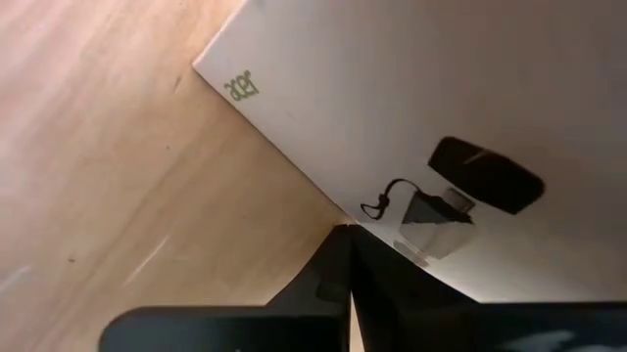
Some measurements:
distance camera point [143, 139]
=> 7.4 cm
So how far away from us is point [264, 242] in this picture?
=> 9.1 cm
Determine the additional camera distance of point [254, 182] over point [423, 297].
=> 2.8 cm
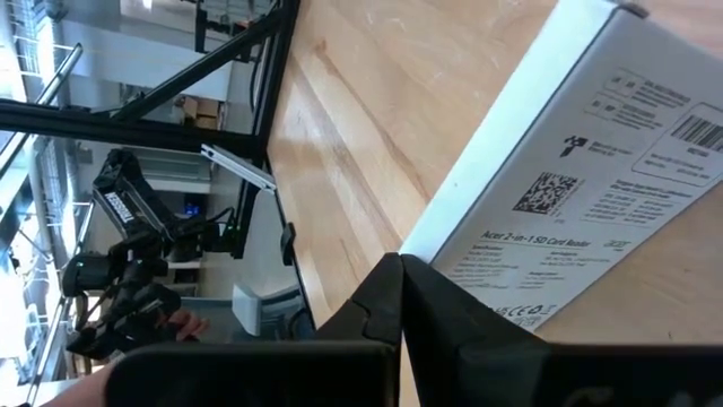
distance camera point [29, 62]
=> 368.3 cm
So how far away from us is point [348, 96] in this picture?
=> 36.5 cm
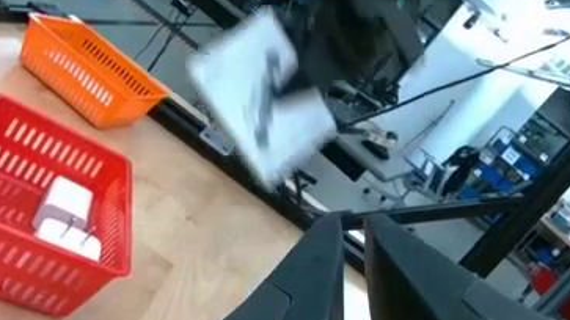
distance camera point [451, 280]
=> 7.4 cm
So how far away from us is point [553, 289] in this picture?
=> 407.5 cm
